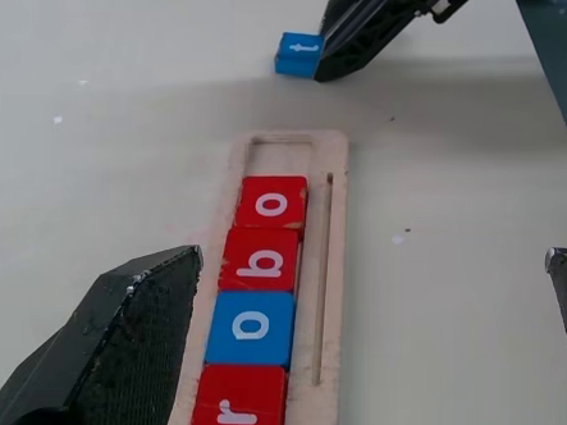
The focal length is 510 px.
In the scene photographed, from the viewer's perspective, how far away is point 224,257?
0.21 metres

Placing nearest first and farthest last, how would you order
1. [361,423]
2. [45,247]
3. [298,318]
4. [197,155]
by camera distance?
[361,423]
[298,318]
[45,247]
[197,155]

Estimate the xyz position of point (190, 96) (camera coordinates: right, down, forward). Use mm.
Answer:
(-52, -65, 292)

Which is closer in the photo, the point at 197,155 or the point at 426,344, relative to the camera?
the point at 426,344

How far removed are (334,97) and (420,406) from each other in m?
0.17

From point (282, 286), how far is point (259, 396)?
4.4 centimetres

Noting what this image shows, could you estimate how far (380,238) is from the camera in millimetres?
220

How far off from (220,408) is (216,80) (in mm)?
193

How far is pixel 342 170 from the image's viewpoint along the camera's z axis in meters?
0.24

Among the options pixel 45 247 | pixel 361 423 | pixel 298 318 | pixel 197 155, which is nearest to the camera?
pixel 361 423

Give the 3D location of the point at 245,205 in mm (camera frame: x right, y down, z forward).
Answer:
(-17, -3, 230)

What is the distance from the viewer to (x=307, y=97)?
0.28 metres

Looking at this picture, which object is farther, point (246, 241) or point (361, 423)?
point (246, 241)

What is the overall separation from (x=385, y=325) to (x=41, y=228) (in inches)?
6.28

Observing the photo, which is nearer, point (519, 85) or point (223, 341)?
point (223, 341)

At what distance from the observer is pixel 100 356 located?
6.6 centimetres

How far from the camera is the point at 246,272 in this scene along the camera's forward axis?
0.679ft

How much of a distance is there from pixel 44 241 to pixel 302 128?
134mm

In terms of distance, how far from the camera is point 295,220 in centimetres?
22.1

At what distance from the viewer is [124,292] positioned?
2.97 inches

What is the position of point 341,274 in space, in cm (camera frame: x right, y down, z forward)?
(2.4, 2.6, 20.8)

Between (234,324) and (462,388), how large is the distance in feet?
0.28

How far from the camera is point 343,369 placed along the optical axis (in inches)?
7.25
